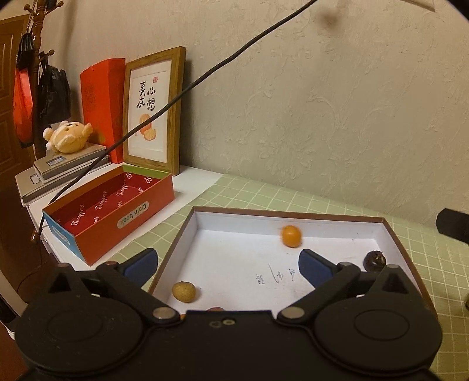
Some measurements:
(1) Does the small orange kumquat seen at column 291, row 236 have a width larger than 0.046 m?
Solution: No
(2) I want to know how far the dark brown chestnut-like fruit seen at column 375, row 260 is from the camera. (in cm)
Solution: About 25.1 cm
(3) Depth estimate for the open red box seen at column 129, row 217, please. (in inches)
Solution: About 13.3 in
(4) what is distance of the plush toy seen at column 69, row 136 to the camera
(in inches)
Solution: About 21.8 in
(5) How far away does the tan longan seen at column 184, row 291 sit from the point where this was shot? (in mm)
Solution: About 225 mm
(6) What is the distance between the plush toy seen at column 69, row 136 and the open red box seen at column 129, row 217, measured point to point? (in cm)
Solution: About 48.1 cm
